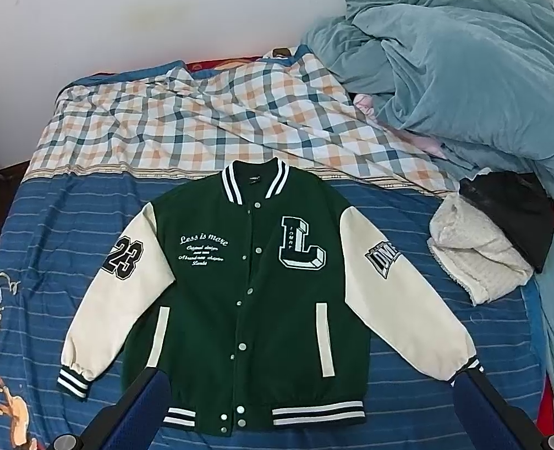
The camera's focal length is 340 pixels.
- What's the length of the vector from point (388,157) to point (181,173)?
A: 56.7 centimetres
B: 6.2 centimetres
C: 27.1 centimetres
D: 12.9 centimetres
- A
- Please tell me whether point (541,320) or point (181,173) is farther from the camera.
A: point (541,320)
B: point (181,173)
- B
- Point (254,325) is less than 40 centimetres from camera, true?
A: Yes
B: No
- B
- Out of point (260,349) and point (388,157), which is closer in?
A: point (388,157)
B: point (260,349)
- B
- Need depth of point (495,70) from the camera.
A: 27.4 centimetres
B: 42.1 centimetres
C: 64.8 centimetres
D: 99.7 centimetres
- C
